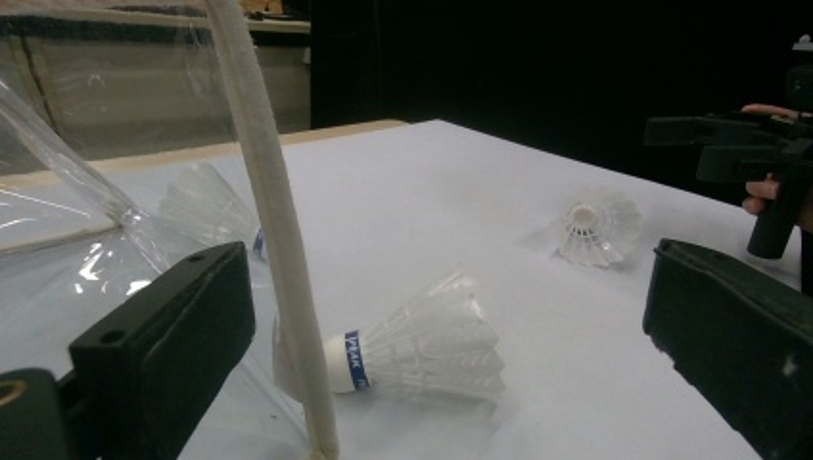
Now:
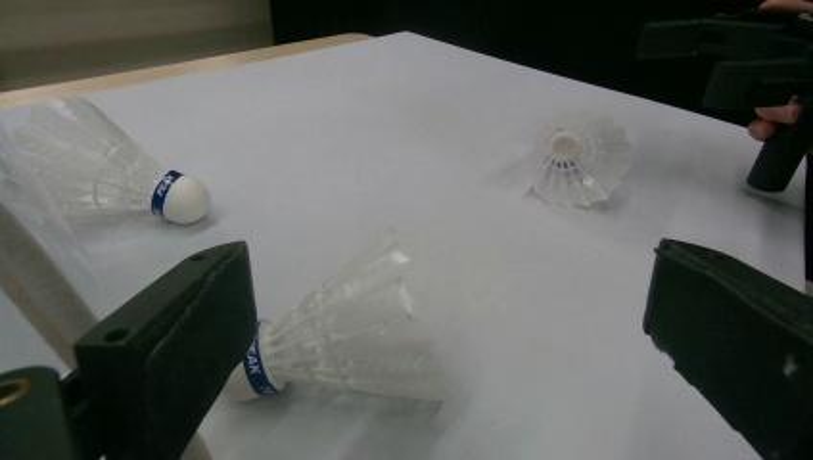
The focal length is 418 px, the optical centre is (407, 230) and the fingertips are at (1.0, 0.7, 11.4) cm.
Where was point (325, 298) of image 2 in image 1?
[412, 311]
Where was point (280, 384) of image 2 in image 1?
[371, 380]
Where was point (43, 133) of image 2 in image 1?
[186, 187]
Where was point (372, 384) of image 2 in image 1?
[447, 379]
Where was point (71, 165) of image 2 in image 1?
[202, 212]
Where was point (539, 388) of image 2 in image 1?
[575, 401]
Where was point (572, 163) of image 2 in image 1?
[590, 231]
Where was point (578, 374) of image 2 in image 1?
[605, 393]
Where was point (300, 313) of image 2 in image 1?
[391, 322]
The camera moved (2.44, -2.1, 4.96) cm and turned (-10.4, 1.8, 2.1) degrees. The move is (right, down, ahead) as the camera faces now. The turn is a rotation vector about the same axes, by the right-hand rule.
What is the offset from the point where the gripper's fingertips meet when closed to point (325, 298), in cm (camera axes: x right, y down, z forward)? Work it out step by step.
Match in image 1: (412, 311)
Lens distortion: small
Corrected for the turn = (412, 311) rotated by (10.4, -1.8, -2.1) degrees = (400, 234)
Shift in x = 400 − 325 = 75 px
Pixels from centre = 400 − 407 = -7 px
Depth = (focal length × move right − pixels from centre × move ahead) / shift = (418 × 2.44 − (-7) × 4.96) / 75 = (1019.92 − (-34.72)) / 75 = 1054.64 / 75 = 14.1 cm
Right of the camera = (x − centre x) × depth / focal length = (325 − 407) × 14.1 / 418 = -2.8 cm
Down from the camera = (y − centre y) × depth / focal length = (298 − 230) × 14.1 / 418 = 2.3 cm
Offset = (right, down, depth) − fingertips = (-2.8, 2.3, 14.1) − (1.0, 0.7, 11.4) = (-3.8, 1.6, 2.7) cm
Would the fingertips close on that exact spot? no
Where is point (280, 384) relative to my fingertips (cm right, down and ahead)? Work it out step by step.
Match in image 1: (371, 380)
Lens distortion: small
Corrected for the turn = (371, 380) rotated by (10.4, -1.8, -2.1) degrees = (364, 300)
Shift in x = 364 − 280 = 84 px
Pixels from centre = 364 − 407 = -43 px
Depth = (focal length × move right − pixels from centre × move ahead) / shift = (418 × 2.44 − (-43) × 4.96) / 84 = (1019.92 − (-213.28)) / 84 = 1233.2 / 84 = 14.7 cm
Right of the camera = (x − centre x) × depth / focal length = (280 − 407) × 14.7 / 418 = -4.5 cm
Down from the camera = (y − centre y) × depth / focal length = (384 − 230) × 14.7 / 418 = 5.4 cm
Offset = (right, down, depth) − fingertips = (-4.5, 5.4, 14.7) − (1.0, 0.7, 11.4) = (-5.5, 4.7, 3.3) cm
Would the fingertips close on that exact spot? no
